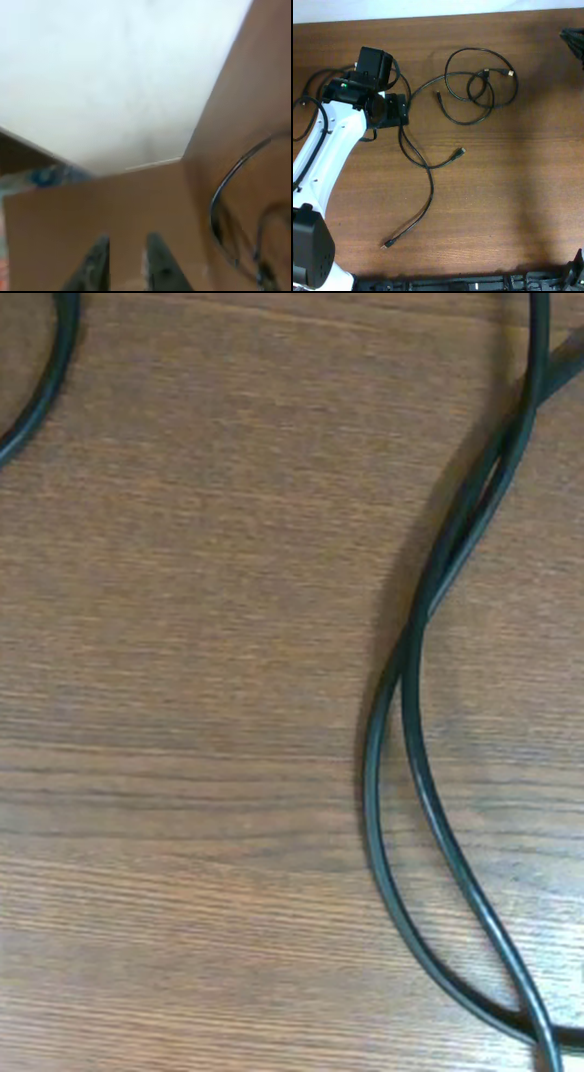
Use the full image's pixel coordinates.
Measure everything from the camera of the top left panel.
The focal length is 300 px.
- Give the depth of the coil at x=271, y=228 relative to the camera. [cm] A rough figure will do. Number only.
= 38
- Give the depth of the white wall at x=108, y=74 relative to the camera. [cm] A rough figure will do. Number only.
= 40
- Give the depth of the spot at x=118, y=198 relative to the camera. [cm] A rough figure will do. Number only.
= 116
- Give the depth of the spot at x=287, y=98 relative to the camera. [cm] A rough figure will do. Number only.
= 27
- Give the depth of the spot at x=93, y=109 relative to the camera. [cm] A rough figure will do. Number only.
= 51
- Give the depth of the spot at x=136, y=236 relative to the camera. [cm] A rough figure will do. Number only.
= 113
